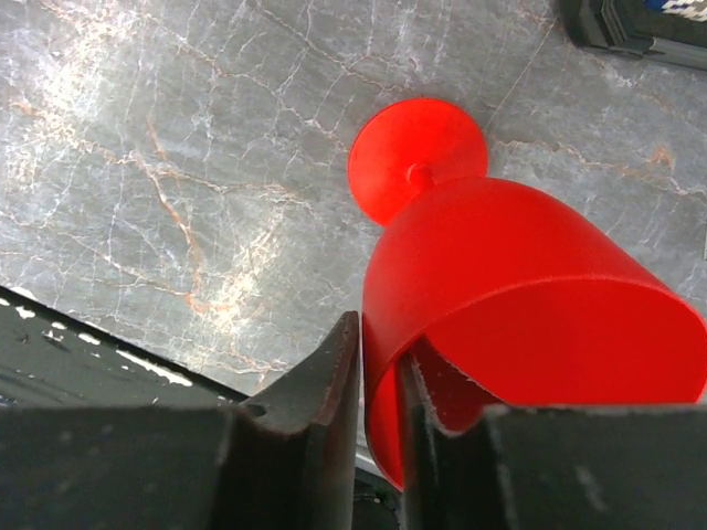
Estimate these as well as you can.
- please estimate depth for point [87, 464]
(A) 48 mm
(B) 33 mm
- (B)
- Could you tell me how far apart point [440, 246] and point [330, 250] really are?
(A) 261 mm
(B) 153 mm
- (B)
- From where this photo was taken, how far away is point [412, 391]?
(A) 57 mm
(B) 86 mm
- (B)
